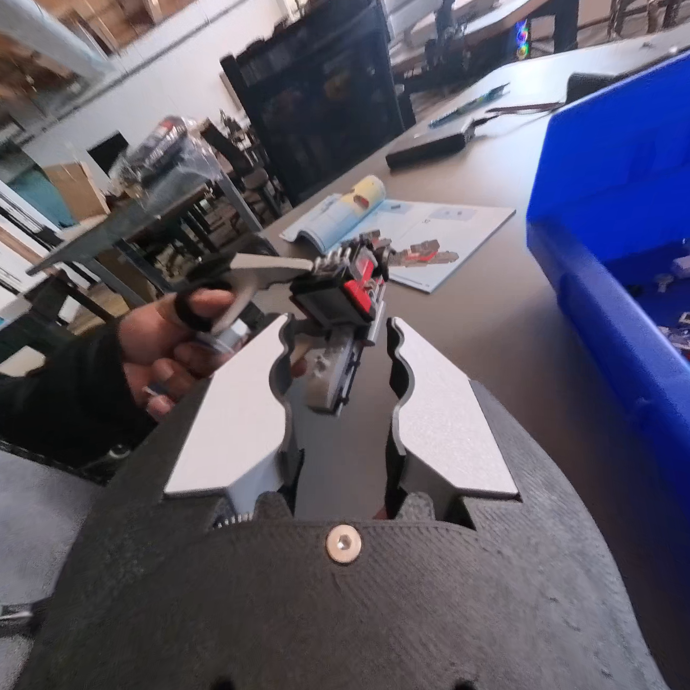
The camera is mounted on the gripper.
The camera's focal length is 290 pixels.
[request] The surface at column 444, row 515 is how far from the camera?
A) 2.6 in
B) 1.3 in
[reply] A
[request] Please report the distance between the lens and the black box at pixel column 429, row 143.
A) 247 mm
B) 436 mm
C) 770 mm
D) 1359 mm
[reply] B
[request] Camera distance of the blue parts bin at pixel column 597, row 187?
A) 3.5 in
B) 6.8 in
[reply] B
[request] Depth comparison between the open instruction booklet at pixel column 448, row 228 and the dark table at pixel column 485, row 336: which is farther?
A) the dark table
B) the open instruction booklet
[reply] B
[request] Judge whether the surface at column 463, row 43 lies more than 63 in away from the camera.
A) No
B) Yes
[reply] A
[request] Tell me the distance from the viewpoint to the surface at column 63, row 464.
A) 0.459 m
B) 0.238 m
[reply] B
